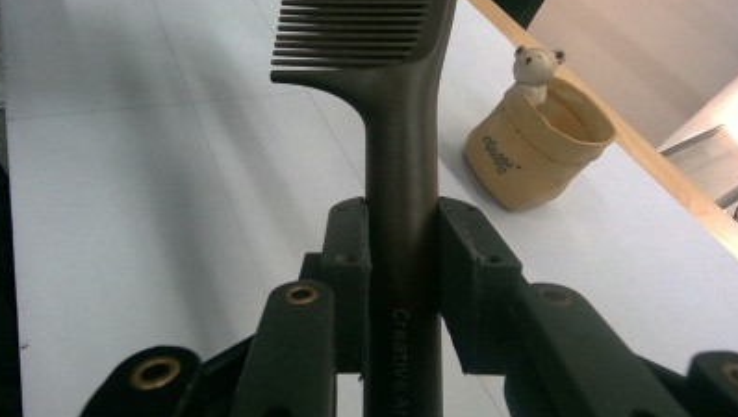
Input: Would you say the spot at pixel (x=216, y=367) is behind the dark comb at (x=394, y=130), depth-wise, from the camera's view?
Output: no
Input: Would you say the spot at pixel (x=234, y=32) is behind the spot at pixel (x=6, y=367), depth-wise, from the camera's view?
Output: yes
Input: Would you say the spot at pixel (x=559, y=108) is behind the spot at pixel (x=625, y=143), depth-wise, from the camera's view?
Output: no
